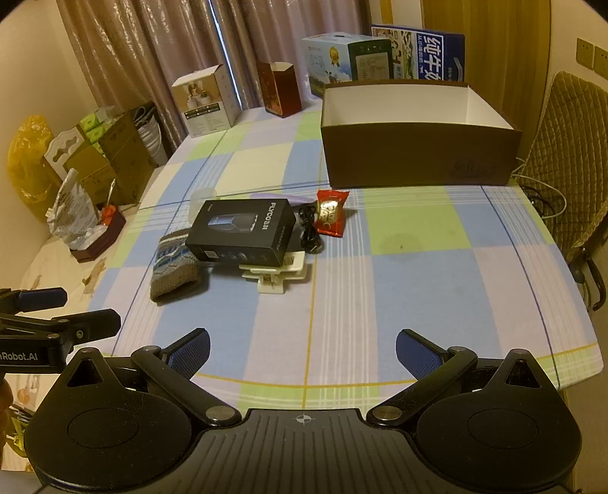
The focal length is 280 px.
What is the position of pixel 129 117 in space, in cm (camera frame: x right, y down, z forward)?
(-94.3, -79.2, 118.5)

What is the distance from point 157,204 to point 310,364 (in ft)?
1.62

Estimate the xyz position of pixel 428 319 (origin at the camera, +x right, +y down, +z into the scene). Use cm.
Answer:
(14.5, 6.5, 30.2)

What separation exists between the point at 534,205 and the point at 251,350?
101.5cm

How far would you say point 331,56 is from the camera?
1.906ft

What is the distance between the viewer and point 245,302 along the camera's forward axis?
0.36m

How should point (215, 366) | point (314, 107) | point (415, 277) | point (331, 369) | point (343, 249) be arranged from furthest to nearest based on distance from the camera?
point (314, 107)
point (343, 249)
point (415, 277)
point (215, 366)
point (331, 369)

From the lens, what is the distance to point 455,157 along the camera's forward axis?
39.4cm

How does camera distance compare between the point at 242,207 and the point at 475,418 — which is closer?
the point at 475,418

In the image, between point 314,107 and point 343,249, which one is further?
point 314,107

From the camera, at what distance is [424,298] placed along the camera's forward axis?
32.0 cm

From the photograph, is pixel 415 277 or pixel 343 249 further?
pixel 343 249

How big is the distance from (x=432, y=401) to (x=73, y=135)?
6.164 ft

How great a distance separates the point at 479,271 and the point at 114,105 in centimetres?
224.3

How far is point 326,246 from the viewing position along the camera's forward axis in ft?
1.32

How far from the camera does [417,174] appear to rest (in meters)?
0.43

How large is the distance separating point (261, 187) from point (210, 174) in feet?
0.52

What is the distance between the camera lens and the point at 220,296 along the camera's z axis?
377 millimetres

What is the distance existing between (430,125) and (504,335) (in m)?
0.31

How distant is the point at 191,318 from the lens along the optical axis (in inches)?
14.25

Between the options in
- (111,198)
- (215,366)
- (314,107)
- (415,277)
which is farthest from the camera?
(111,198)

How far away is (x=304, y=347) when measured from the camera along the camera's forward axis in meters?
0.31

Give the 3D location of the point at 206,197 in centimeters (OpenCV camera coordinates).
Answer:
(-18.4, -12.5, 50.8)
